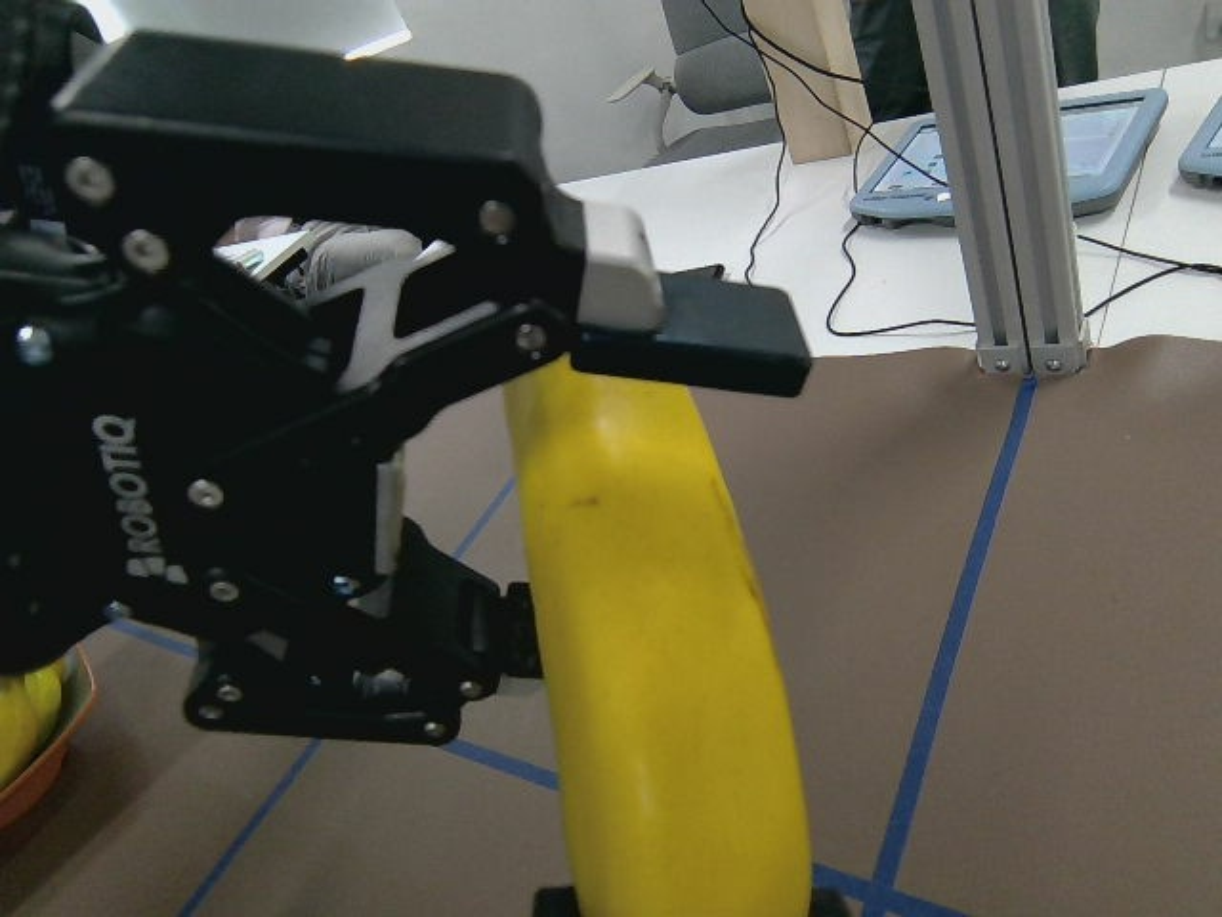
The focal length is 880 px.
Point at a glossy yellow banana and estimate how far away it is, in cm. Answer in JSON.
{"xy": [680, 778], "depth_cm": 13.0}
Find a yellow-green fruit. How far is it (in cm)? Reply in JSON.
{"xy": [20, 721], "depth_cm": 66.1}
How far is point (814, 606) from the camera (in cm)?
53.8
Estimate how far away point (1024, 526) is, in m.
0.520
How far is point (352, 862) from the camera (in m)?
0.536
